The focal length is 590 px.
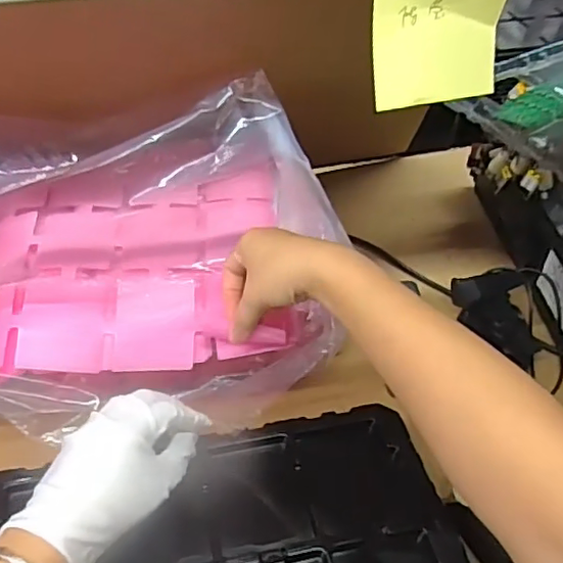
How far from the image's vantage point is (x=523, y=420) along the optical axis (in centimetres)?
29.6

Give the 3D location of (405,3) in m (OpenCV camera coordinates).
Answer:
(0.063, -0.143, 0.323)

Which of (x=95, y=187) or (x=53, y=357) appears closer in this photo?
(x=53, y=357)

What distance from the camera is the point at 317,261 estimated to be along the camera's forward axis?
1.341 feet

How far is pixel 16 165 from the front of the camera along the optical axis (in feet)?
1.95

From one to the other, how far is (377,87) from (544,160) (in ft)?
1.21

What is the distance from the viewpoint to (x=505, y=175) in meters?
0.73

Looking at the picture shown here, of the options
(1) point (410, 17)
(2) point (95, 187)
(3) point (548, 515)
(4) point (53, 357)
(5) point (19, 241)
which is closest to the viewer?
(3) point (548, 515)

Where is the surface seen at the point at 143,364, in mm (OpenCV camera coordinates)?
(-123, 74, 517)

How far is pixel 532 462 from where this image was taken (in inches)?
11.34

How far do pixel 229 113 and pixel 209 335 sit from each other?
0.846ft

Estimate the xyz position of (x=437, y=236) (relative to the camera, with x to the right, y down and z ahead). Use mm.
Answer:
(208, -59, 815)

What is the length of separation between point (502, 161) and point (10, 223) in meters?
0.56

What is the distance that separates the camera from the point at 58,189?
0.64 m

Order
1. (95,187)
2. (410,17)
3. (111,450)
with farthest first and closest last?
(95,187)
(111,450)
(410,17)

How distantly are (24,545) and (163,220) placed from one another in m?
0.35

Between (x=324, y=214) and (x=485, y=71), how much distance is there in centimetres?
22.2

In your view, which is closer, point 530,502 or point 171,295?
point 530,502

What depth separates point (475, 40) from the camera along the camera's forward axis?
347 millimetres

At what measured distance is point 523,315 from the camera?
0.68m

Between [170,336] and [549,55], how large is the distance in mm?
581

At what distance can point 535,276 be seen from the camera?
0.71 metres

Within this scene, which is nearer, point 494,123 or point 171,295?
point 171,295
